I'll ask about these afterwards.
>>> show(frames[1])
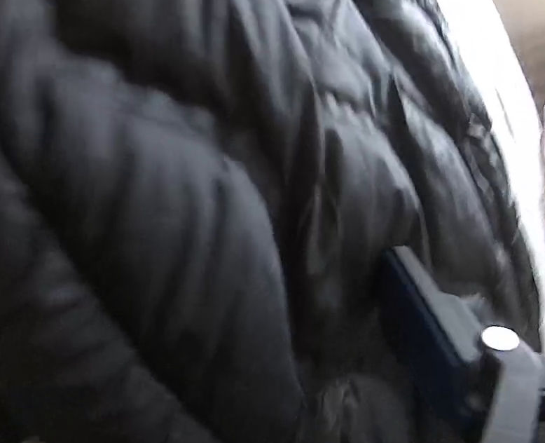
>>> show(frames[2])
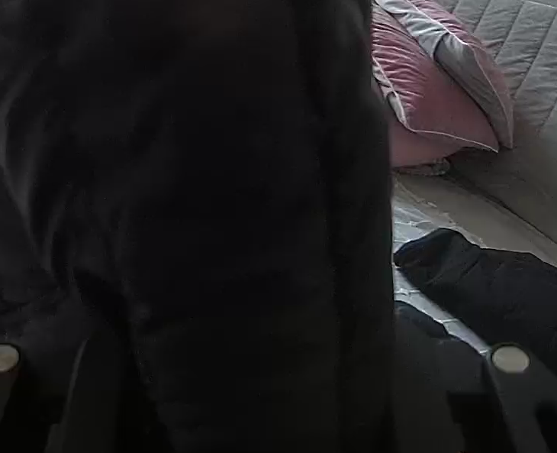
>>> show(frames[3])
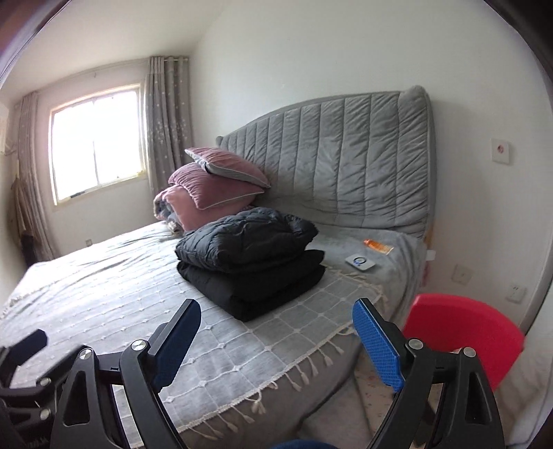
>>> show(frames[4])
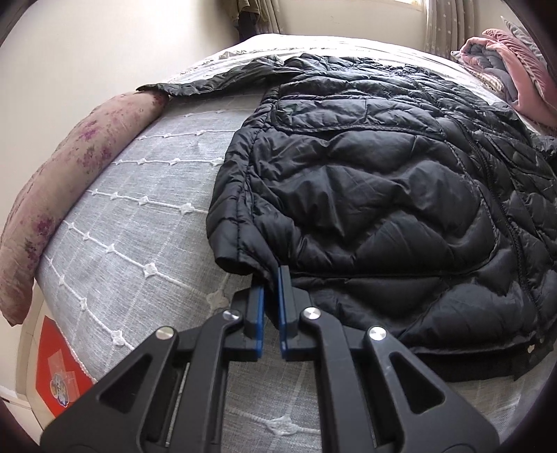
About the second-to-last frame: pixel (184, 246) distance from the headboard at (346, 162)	77.5cm
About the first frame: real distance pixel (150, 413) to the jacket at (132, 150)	4.7cm
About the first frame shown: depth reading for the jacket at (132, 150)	7.2cm
